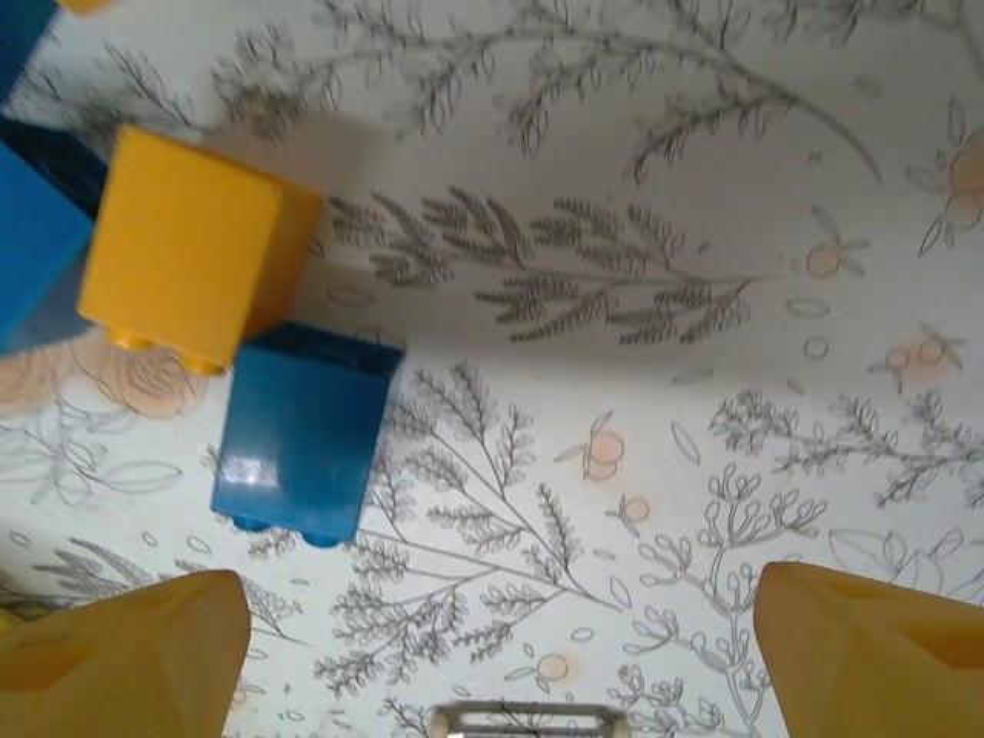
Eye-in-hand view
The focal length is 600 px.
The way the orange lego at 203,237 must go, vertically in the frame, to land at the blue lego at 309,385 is down.
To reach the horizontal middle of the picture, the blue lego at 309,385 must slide right.
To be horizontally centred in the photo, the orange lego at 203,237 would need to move right.
